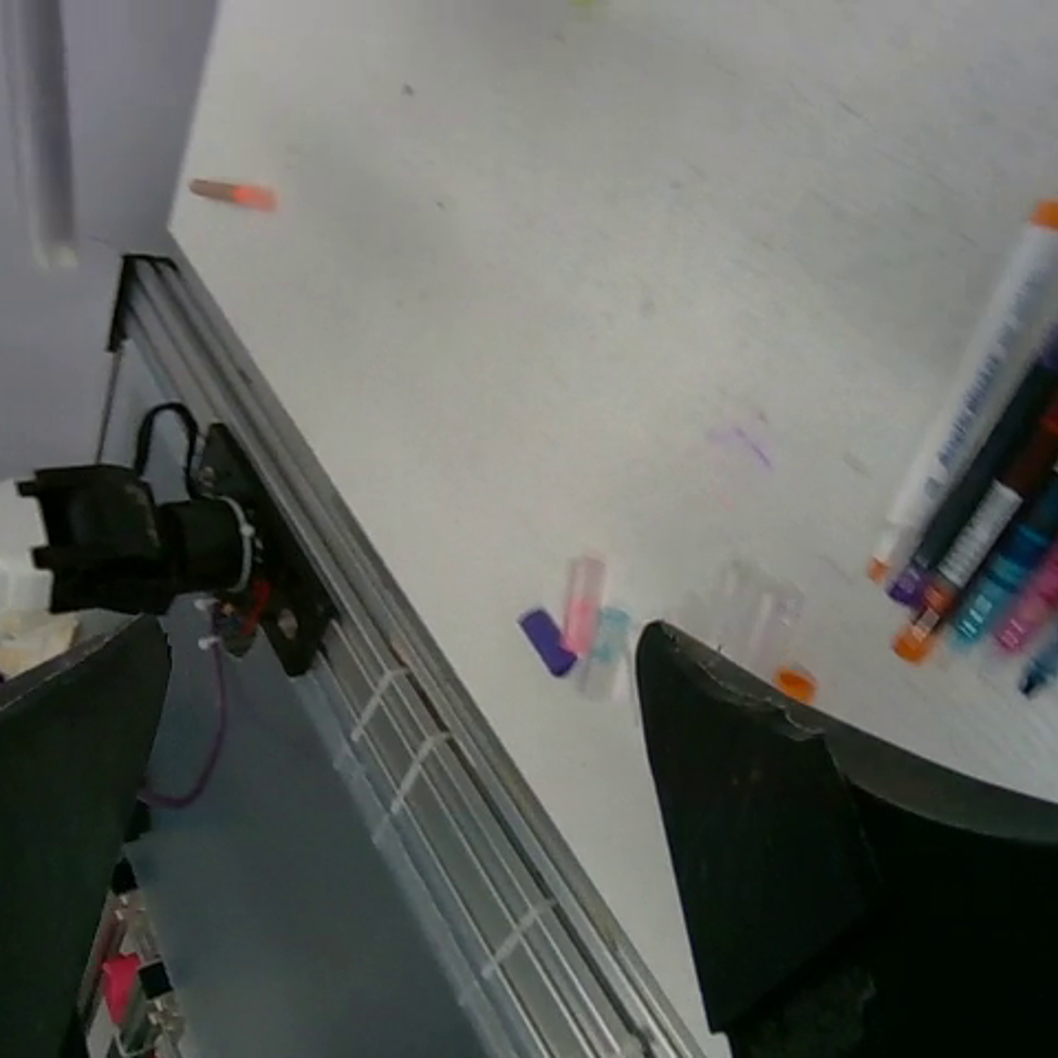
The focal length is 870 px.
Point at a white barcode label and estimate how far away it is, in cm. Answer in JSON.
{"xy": [997, 508], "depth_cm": 23.4}
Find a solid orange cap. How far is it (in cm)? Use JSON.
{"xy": [1056, 214], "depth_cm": 22.1}
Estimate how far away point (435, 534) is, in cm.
44.6
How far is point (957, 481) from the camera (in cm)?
24.3
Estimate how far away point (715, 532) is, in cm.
31.5
